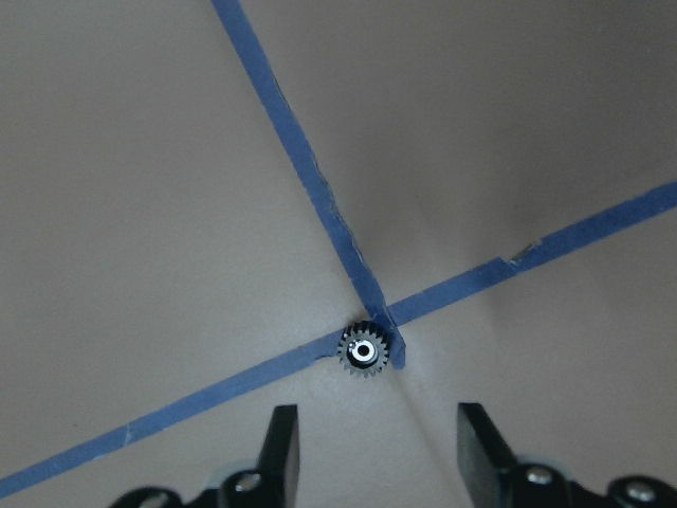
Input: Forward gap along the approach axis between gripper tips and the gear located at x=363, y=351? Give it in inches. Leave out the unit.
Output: 2.0
